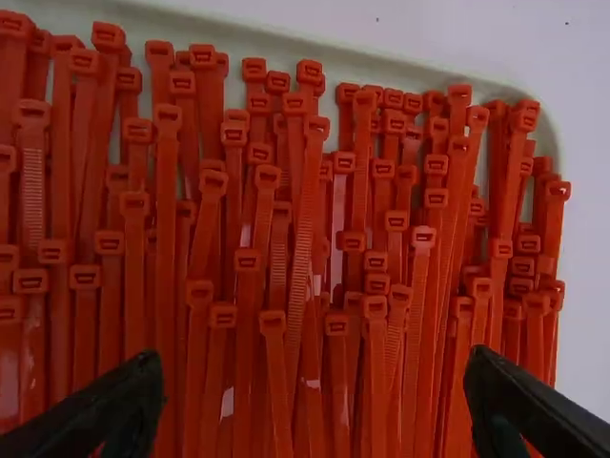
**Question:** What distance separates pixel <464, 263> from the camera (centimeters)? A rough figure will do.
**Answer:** Looks like 16 cm.

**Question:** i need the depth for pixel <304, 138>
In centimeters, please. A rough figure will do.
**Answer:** Pixel <304, 138> sits about 14 cm away.

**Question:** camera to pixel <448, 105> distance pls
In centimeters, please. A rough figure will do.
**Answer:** 16 cm or so.

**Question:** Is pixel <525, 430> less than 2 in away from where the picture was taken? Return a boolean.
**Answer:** False

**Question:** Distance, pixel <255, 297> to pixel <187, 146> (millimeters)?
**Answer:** ~59 mm

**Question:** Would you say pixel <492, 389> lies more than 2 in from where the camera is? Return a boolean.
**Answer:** True

